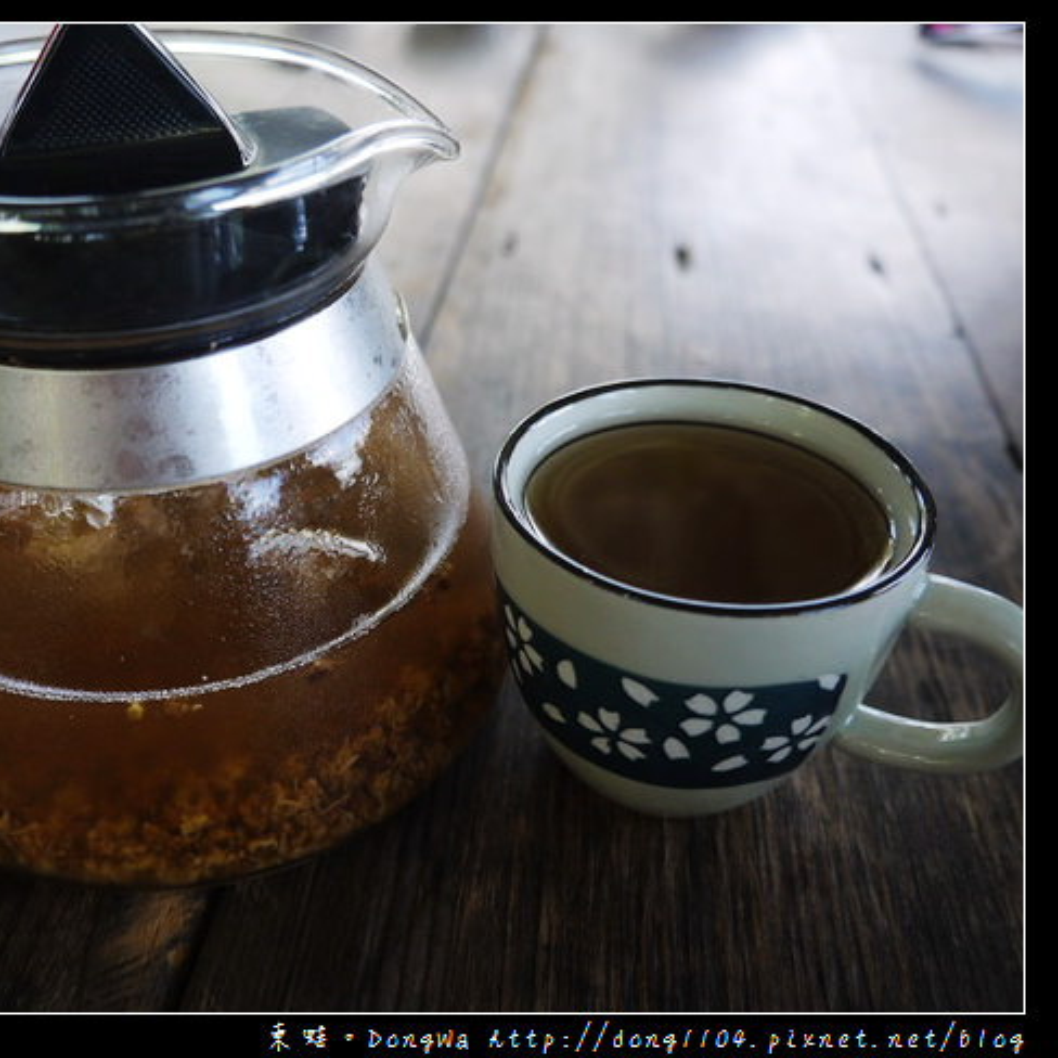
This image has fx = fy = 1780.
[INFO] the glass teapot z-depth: 0.31 metres
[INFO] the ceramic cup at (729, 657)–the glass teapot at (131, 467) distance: 0.11 metres
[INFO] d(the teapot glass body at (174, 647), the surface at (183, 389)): 0.05 metres
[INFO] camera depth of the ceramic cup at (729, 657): 0.31 metres
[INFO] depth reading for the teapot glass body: 0.32 metres
